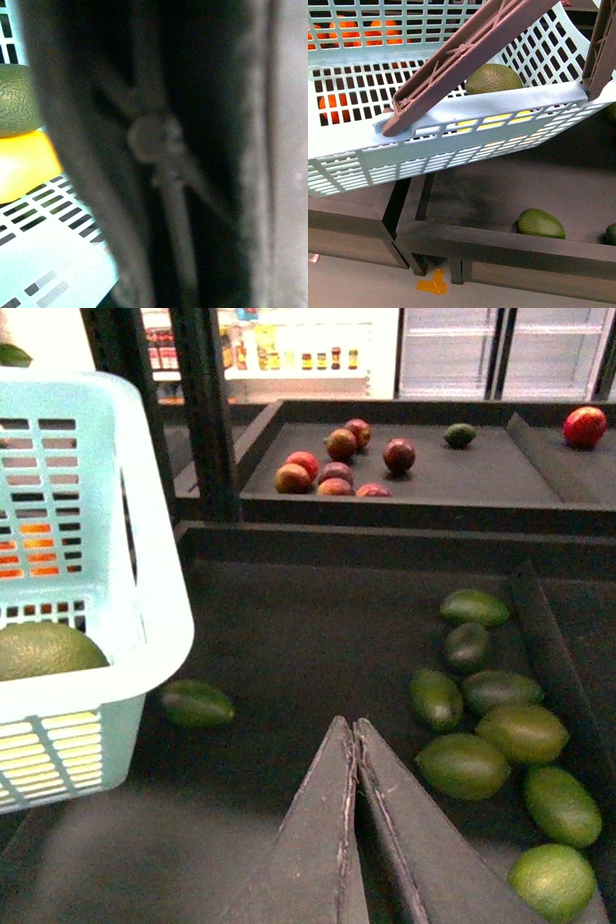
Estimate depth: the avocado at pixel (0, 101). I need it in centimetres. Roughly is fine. about 23 cm
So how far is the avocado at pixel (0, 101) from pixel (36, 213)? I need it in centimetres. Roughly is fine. about 11 cm
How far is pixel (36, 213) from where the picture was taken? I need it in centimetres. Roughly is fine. about 27 cm
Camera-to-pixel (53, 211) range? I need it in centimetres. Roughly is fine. about 27 cm
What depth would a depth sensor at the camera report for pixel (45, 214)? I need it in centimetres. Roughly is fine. about 27 cm
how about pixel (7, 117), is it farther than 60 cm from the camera nope
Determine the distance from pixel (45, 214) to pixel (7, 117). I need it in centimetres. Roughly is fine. about 9 cm
